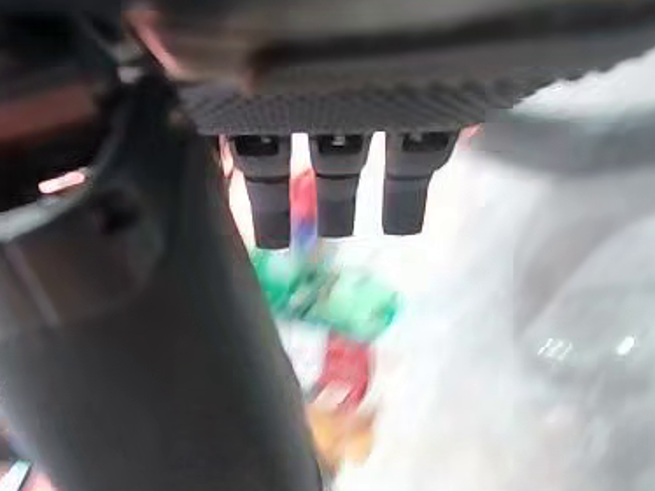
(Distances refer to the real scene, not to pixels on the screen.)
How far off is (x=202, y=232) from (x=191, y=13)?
0.066 feet

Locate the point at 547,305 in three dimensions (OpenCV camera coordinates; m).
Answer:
(0.132, 0.037, 0.332)

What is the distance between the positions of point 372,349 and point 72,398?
18.08 inches

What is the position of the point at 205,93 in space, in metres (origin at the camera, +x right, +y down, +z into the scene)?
(-0.014, -0.018, 0.063)

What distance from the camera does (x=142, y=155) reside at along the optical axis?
49mm

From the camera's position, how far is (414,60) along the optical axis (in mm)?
52

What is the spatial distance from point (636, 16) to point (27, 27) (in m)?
0.054

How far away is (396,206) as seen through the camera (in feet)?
0.545

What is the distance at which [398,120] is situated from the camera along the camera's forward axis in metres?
0.077

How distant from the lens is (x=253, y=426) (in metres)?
0.064

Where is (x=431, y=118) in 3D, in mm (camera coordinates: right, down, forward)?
(14, -17, 76)

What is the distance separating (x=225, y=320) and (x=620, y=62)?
0.158 feet

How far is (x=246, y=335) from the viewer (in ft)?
0.201

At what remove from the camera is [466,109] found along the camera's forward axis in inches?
2.92

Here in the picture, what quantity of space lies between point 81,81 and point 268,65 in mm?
17

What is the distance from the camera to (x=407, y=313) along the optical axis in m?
0.490

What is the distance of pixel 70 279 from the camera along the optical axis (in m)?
0.046
